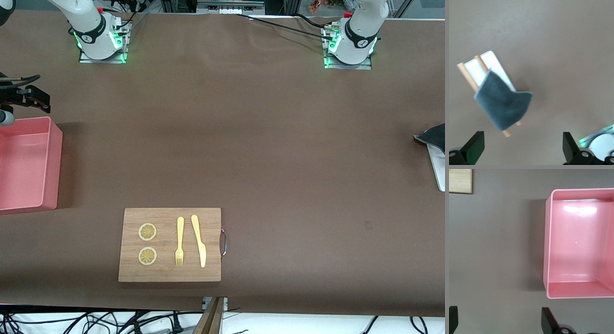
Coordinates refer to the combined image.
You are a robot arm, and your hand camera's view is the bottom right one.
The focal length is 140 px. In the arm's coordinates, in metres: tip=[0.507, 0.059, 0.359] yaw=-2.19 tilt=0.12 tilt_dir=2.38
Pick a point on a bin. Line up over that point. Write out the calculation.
Bin: at (550, 242)
Going straight down, the gripper lands at: (508, 251)
Offset right in the image: about 0.123 m
Offset up in the image: about 0.043 m
Image right, in the arm's axes = (cos(yaw), sin(yaw)) = (cos(-2.19), sin(-2.19)) = (-0.580, -0.814)
Image up, in the arm's axes = (-sin(yaw), cos(yaw)) = (0.814, -0.580)
Move = offset right * image right + offset up * image up = 0.123 * (-0.580, -0.814) + 0.043 * (0.814, -0.580) = (-0.036, -0.125) m
Target = tip + move = (0.507, 0.059) + (-0.036, -0.125) = (0.471, -0.066) m
Distance to move = sqrt((-0.036)^2 + (-0.125)^2) = 0.130 m
Lined up before the move (within 0.02 m)? 0.130 >= 0.02, so no
